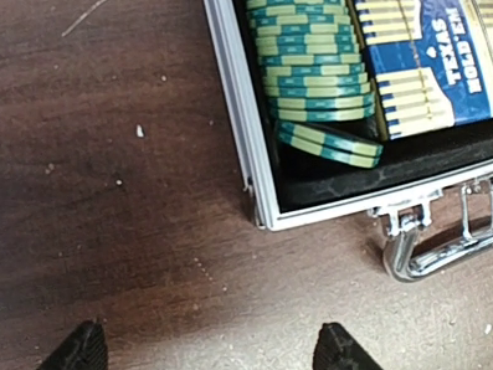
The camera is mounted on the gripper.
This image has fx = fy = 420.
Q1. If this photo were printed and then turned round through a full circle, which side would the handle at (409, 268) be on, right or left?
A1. Right

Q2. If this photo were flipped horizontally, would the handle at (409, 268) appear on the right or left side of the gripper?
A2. Left

